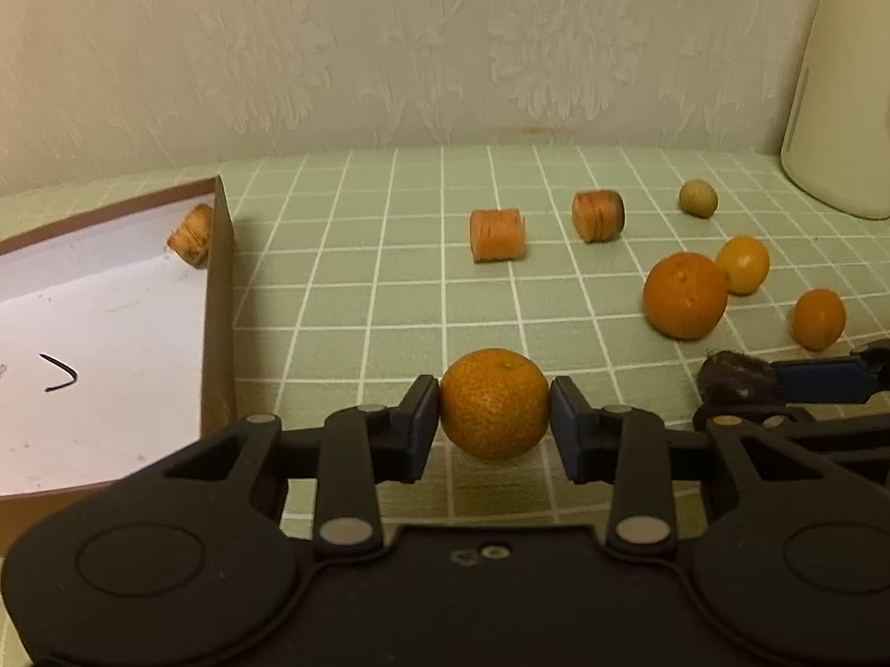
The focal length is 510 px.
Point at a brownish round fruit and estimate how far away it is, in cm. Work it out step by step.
Location: (495, 393)
Edges: (494, 348), (494, 459)
Size in pixels = 459 - 348 = 111 px
True size: about 3.3 cm
Depth = focal length * true size / size in pixels = 510 * 3.3 / 111 = 15.2 cm
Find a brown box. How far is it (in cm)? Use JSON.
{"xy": [93, 295], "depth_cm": 24.6}
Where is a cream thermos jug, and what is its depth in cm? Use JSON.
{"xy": [882, 36], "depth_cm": 27.5}
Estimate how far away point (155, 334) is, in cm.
22.8
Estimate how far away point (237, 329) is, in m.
0.240
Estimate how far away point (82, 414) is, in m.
0.178
